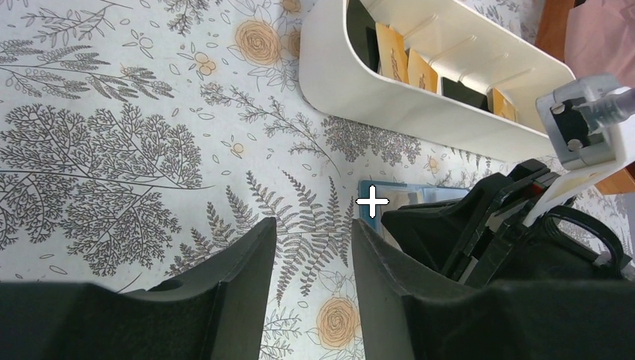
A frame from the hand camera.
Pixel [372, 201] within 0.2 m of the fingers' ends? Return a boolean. True
